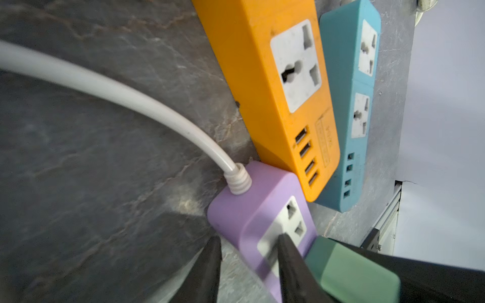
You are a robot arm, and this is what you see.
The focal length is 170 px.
How big is the gap between the gripper tips and the purple power strip at (x=241, y=216) (mm)?
Close to 23 millimetres.

how far left right up down to get on the orange power strip at (x=263, y=35)
[mm]
Just 9 millimetres right and 96 millimetres up.

How much more forward travel do the fingers need to be level with the orange power strip at (x=263, y=35) (mm)?
23 millimetres in the pointing direction.

